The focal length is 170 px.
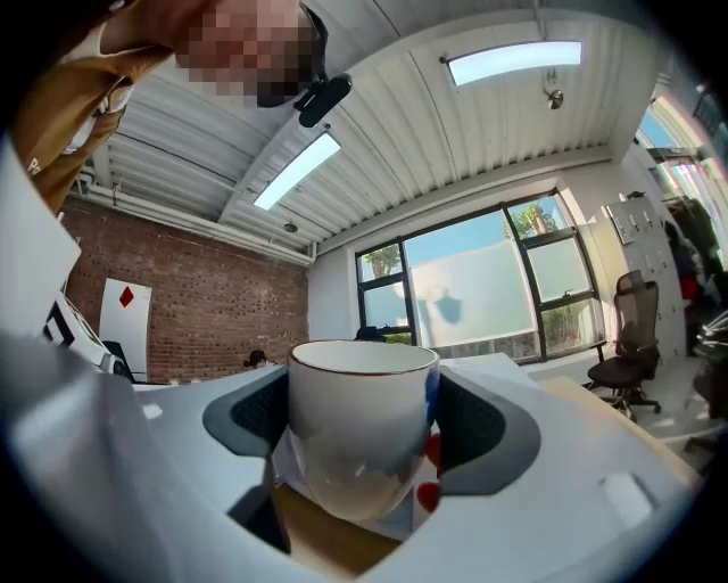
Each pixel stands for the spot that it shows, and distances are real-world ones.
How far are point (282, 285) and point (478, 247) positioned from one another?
340.2cm

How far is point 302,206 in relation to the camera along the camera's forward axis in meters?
2.357

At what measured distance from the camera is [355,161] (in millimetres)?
1718

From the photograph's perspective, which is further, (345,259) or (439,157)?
(345,259)

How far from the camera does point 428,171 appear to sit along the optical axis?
6.206 feet

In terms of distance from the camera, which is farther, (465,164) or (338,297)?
(338,297)

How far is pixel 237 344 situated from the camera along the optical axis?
88.81 inches

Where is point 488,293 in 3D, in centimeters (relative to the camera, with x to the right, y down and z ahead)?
(165.9, 4.1, 202.1)

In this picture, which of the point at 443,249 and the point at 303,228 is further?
the point at 303,228

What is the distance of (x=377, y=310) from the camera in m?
2.973

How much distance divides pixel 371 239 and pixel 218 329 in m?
2.861

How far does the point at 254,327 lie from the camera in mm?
2545

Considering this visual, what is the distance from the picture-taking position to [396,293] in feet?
9.220

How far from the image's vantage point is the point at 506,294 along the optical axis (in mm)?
1877

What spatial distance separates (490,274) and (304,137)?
9.116ft

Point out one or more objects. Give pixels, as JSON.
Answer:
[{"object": "cup", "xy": [362, 421]}]

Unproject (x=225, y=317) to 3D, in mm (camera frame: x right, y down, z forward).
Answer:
(-2134, 414, 2204)

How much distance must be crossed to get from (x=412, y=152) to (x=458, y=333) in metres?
2.367
